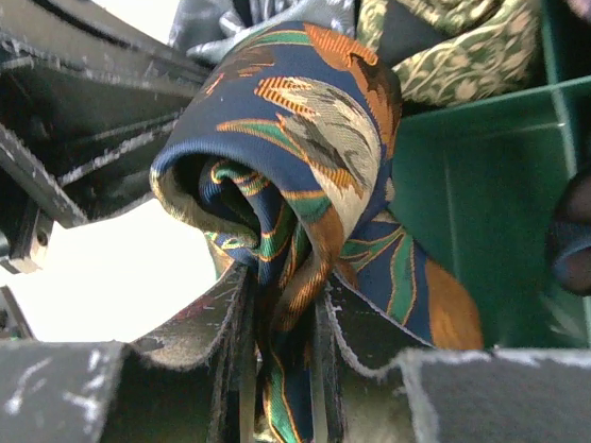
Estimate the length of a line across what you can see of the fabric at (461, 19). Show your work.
Physical size ≈ 5.0 cm
Edge pixels: (359, 19), (538, 19)
Size in pixels = 538 − 359 = 179 px
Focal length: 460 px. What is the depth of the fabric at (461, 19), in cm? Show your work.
Distance = focal length × physical size ÷ size in pixels = 460 × 5.0 ÷ 179 = 12.8 cm
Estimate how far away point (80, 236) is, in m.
0.459
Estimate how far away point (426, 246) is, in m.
0.209
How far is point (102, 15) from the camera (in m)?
0.139
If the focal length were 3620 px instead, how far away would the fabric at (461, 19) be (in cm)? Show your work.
Distance = focal length × physical size ÷ size in pixels = 3620 × 5.0 ÷ 179 = 101.1 cm
